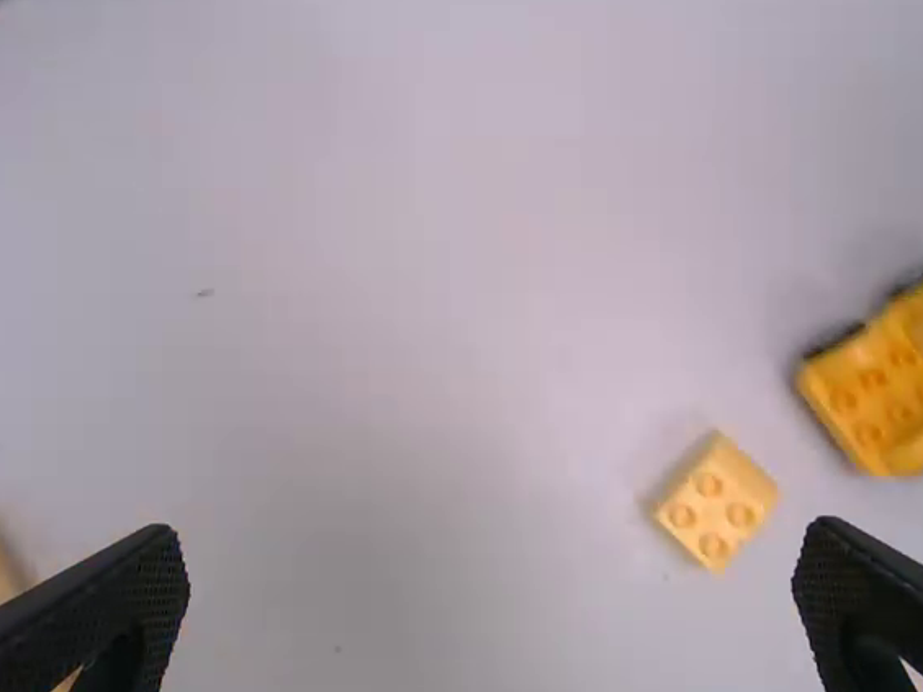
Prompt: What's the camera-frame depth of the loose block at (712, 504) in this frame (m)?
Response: 0.248m, roughly.

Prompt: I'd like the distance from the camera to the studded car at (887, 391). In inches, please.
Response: It's roughly 10.0in from the lens.

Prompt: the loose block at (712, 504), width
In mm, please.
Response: Maybe 45mm.

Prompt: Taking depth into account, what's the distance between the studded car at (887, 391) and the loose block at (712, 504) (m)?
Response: That's roughly 0.085m.

